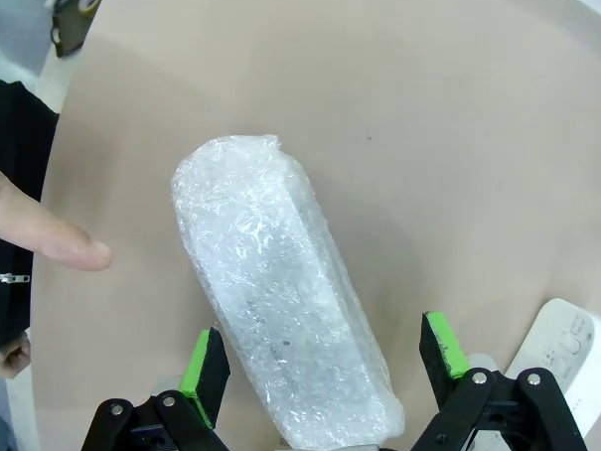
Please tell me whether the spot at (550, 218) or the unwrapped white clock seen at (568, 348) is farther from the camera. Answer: The spot at (550, 218).
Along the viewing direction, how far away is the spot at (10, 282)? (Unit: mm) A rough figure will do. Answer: About 276 mm.
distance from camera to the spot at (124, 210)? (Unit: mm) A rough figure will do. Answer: 226 mm from the camera.
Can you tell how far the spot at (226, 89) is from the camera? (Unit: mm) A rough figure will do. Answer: About 212 mm.
